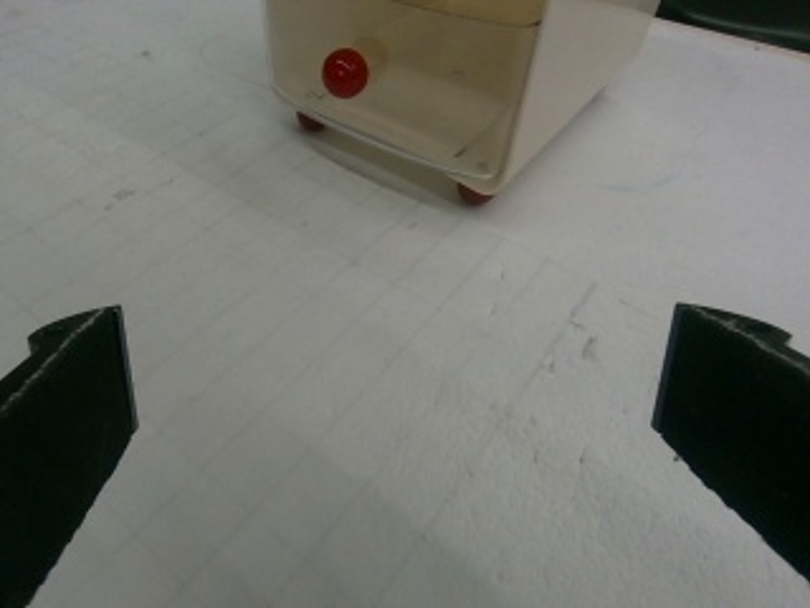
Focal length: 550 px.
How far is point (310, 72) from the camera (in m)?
0.234
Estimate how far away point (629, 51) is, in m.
0.275
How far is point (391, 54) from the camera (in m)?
0.203
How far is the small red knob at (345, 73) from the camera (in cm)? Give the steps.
Real span: about 1.7 cm
Endpoints: (345, 49), (345, 97)
Span in the image = 97 - 49 = 48 px
Depth = focal length * real span / span in the image = 550 * 1.7 / 48 = 19.5 cm
